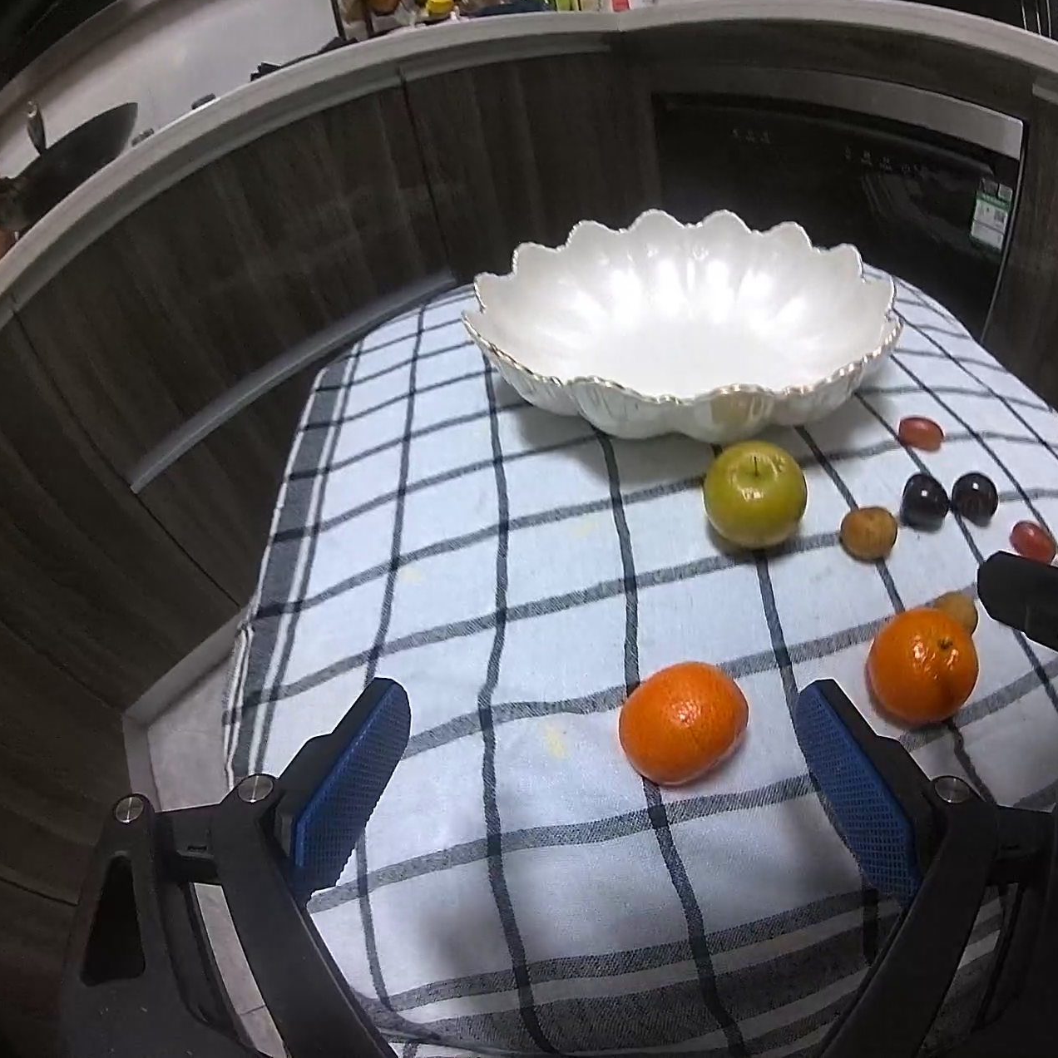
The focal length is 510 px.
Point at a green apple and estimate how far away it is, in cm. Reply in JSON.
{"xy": [757, 482], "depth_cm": 21.0}
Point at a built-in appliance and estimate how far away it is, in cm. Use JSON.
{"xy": [905, 173], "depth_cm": 41.5}
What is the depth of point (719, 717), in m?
0.150
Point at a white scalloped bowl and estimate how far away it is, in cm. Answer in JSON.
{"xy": [711, 331], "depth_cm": 35.8}
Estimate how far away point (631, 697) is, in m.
0.162
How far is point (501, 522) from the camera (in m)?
0.263
